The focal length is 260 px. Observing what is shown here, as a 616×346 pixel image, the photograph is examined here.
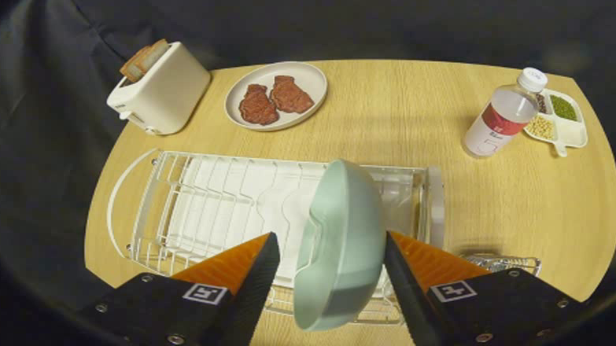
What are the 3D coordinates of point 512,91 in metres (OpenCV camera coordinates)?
(0.207, -0.089, 0.188)

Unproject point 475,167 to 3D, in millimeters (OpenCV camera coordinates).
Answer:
(245, -4, 322)

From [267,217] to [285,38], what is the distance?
433mm

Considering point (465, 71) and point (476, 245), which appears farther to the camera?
point (465, 71)

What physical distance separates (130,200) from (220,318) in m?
0.517

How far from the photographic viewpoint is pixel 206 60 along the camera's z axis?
59.9 centimetres

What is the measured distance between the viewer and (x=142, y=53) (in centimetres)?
36.3

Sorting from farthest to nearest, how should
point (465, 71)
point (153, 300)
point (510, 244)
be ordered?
point (465, 71) → point (510, 244) → point (153, 300)

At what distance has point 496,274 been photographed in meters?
0.075

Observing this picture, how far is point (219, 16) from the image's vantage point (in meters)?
0.469

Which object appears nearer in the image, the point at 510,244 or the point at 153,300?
the point at 153,300

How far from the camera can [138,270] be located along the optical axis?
1.295ft

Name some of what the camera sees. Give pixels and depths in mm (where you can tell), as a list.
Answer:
- water bottle (503,119)
- wire basket (509,263)
- grey plate (241,82): 465 mm
- white wire dish rack (206,201)
- white toaster (163,87): 395 mm
- pale green plate (341,241)

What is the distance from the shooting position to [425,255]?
113mm

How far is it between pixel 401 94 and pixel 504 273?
0.385 meters

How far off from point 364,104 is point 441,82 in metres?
0.148

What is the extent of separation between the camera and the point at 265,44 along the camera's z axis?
52.1cm

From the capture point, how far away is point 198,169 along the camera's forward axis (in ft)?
1.389
